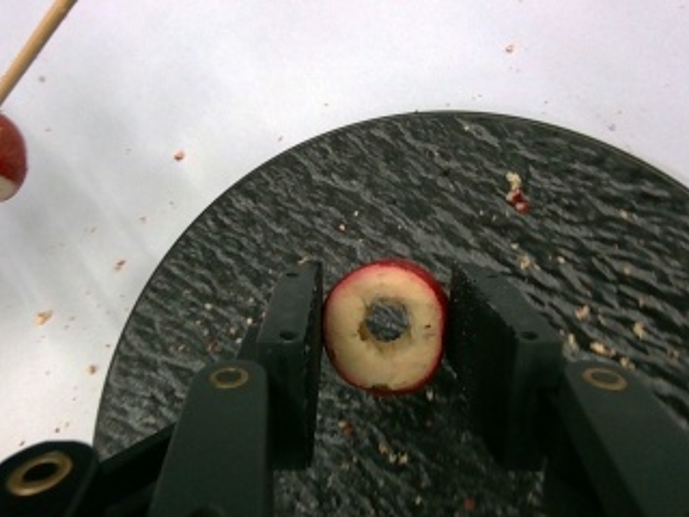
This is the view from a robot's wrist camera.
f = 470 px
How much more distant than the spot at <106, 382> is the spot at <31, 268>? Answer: By about 0.054 metres.
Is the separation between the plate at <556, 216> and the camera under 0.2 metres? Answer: yep
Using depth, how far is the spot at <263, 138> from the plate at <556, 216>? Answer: They're about 0.120 metres apart.
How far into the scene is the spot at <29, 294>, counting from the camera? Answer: 0.209 metres.
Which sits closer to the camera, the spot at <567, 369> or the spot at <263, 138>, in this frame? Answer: the spot at <567, 369>
